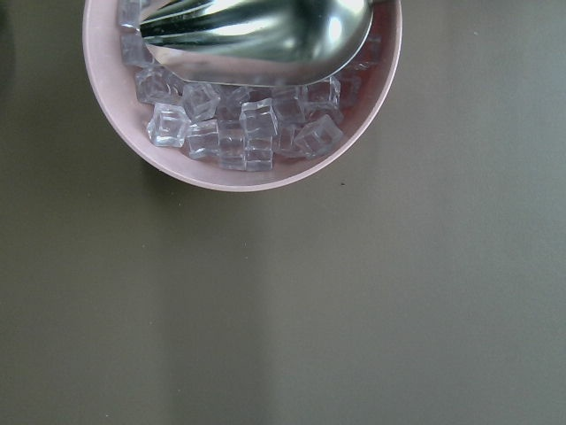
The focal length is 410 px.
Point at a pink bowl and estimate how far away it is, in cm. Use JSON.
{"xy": [110, 77], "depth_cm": 27.5}
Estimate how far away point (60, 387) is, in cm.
37.0
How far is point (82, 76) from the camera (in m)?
0.36
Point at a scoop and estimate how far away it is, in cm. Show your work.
Position in the image: (226, 42)
Endpoints: (146, 42), (363, 42)
Size in the image = 363 - 146 = 217 px
Physical size ≈ 14.0 cm
Distance = focal length × physical size / size in the image = 410 × 14.0 / 217 = 26.5 cm
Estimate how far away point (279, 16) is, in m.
0.24
